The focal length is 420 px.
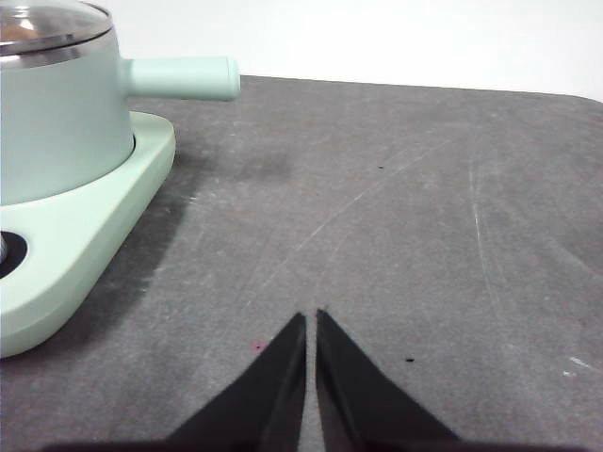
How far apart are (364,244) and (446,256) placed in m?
0.064

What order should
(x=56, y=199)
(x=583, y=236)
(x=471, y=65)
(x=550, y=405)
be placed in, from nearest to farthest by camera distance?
(x=550, y=405) → (x=56, y=199) → (x=583, y=236) → (x=471, y=65)

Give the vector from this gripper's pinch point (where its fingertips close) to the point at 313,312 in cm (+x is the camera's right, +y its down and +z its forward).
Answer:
(0.2, 2.8, 15.6)

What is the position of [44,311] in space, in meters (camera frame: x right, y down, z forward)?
(-0.131, 0.043, 0.211)

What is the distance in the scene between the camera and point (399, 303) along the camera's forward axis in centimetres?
28.9

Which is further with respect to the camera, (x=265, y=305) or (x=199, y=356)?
(x=265, y=305)

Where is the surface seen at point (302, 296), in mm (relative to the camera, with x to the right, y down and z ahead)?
(-4, 49, 290)

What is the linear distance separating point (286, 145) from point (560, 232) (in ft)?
0.934

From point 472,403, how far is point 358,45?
1.877 feet

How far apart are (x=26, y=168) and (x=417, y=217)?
0.961 feet

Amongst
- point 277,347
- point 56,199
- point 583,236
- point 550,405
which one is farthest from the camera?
point 583,236

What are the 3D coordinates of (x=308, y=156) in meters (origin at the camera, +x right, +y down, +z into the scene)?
(-0.001, -0.074, 0.463)

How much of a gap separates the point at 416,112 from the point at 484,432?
0.461 m

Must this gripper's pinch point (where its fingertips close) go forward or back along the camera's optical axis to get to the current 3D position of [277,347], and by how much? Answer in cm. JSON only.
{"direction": "back", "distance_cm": 2.4}

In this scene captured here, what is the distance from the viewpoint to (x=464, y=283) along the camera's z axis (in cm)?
30.9

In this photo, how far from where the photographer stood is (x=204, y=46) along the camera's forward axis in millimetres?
672

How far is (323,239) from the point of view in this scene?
1.126 feet

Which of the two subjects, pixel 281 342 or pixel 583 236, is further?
pixel 583 236

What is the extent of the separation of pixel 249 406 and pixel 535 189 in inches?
16.96

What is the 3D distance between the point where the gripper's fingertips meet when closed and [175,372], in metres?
0.146

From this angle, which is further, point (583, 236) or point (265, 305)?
point (583, 236)

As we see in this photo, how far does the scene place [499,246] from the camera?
0.348 meters

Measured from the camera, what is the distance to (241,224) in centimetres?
35.4

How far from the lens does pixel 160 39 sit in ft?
2.193

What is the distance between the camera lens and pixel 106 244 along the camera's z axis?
25.9 cm

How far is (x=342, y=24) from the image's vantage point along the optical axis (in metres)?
0.647

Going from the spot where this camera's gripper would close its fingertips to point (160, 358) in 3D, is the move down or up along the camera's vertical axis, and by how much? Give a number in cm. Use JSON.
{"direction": "down", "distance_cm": 4.7}
